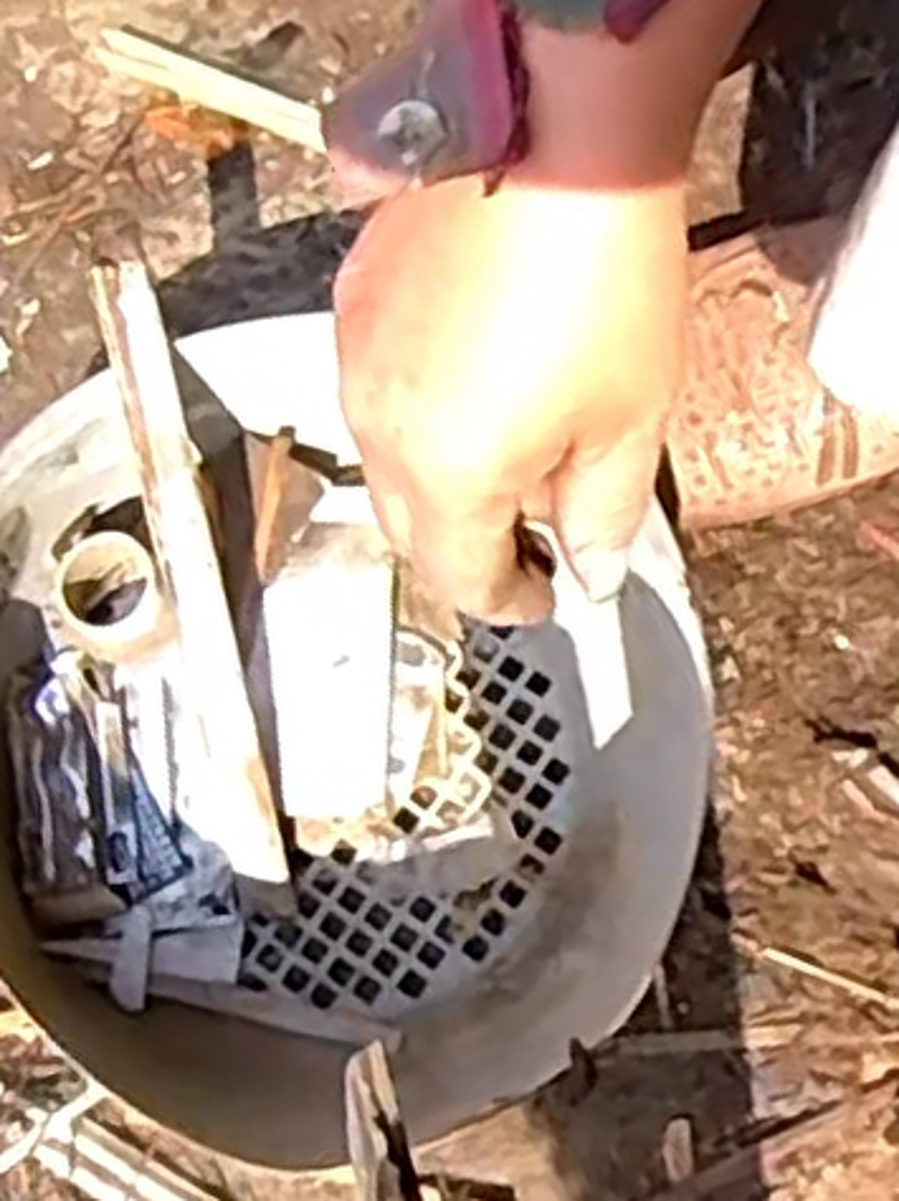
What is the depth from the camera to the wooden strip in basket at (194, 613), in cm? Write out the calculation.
Edge pixels: (119, 261), (261, 886)
Physical size across the view ≈ 18.6 cm
Size in pixels = √((261 - 119)² + (886 - 261)²) = 641 px
Focal length ≈ 1600 px
Depth = focal length × physical size / size in pixels = 1600 × 18.6 / 641 = 46.4 cm
